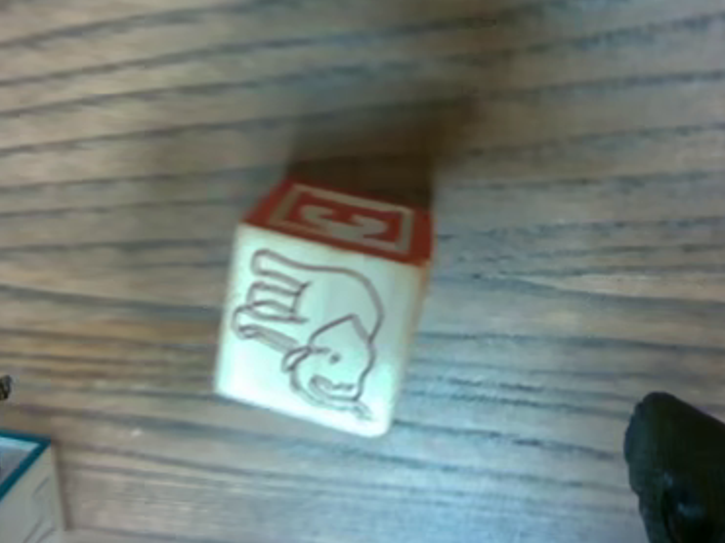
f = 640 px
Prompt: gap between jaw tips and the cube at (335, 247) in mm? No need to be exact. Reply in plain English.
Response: Estimated at 27 millimeters.

